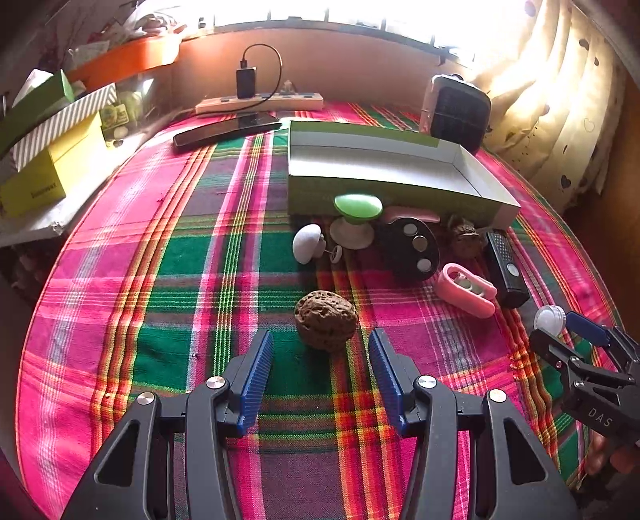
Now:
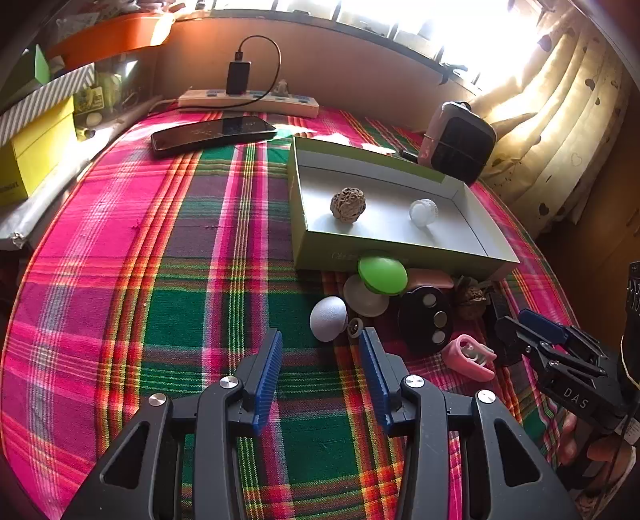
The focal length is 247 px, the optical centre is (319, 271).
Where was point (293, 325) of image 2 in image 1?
[280, 255]
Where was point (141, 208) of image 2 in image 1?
[165, 187]
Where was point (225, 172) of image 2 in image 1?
[236, 156]
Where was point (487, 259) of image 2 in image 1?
[479, 199]
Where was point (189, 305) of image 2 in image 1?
[197, 245]
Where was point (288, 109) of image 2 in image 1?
[294, 104]
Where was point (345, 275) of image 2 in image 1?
[332, 218]
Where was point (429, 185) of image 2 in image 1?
[425, 151]
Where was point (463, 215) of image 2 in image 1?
[462, 174]
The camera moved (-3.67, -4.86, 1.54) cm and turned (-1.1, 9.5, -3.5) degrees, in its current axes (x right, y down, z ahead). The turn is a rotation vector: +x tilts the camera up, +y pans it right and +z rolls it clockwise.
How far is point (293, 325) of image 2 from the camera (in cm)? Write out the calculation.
Same point in image 1: (280, 255)
Lens distortion: small
Corrected for the turn = (280, 255) rotated by (1.1, -9.5, 3.5) degrees = (238, 246)
Disparity in y = 246 − 325 = -79 px
Pixels from centre = 246 − 271 = -25 px
Depth = (focal length × move down − pixels from centre × move ahead) ÷ disparity = (247 × (-4.86) − (-25) × 1.54) ÷ (-79) = (-1200.42 − (-38.5)) ÷ (-79) = -1161.92 ÷ (-79) = 14.7 cm
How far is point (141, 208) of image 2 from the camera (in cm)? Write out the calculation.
Same point in image 1: (165, 187)
Lens distortion: too large to triangulate
Depth by eye ≈ 16.4 cm
